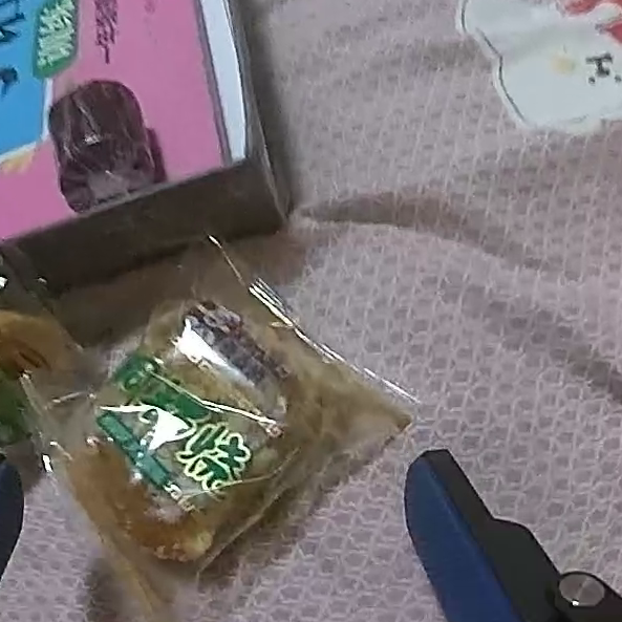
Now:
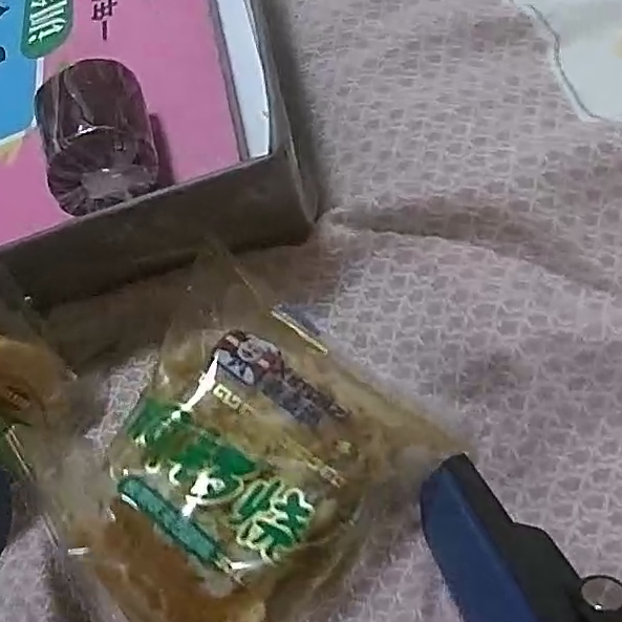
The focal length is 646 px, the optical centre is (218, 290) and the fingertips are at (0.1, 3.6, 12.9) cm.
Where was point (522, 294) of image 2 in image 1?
[461, 270]
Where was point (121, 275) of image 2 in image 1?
[122, 262]
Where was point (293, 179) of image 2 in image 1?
[266, 180]
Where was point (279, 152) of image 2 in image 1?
[254, 157]
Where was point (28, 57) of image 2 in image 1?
[38, 77]
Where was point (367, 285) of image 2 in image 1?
[328, 266]
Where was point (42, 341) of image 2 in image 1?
[53, 318]
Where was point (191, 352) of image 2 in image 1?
[172, 318]
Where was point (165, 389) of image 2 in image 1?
[147, 349]
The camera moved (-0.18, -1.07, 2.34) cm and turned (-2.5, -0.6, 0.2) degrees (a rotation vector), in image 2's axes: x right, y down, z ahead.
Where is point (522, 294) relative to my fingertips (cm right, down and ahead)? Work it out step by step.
Same point in image 1: (461, 270)
Lens distortion: too large to triangulate
Estimated depth ≈ 11.1 cm
Right of the camera ≈ 5.7 cm
Down from the camera ≈ 0.1 cm
Offset = (right, down, depth) - fingertips = (5.7, 0.1, 11.1) - (0.1, 3.6, 12.9) = (5.6, -3.5, -1.8) cm
Between the fingers? no
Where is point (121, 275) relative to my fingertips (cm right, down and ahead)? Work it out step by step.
Same point in image 1: (122, 262)
Lens distortion: small
Without the rotation = (122, 262) rotated by (2.5, 0.6, -0.2) degrees = (128, 234)
Shift in y = 234 - 275 = -41 px
Pixels from centre = 234 - 290 = -56 px
Depth = (focal length × move down - pixels from centre × move ahead) / shift = (646 × (-1.07) - (-56) × 2.34) / (-41) = (-691.22 - (-131.04)) / (-41) = -560.18 / (-41) = 13.7 cm
Right of the camera = (x - centre x) × depth / focal length = (121 - 218) × 13.7 / 646 = -2.1 cm
Down from the camera = (y - centre y) × depth / focal length = (275 - 290) × 13.7 / 646 = -0.3 cm
Offset = (right, down, depth) - fingertips = (-2.1, -0.3, 13.7) - (0.1, 3.6, 12.9) = (-2.2, -3.9, 0.8) cm
Between the fingers? no
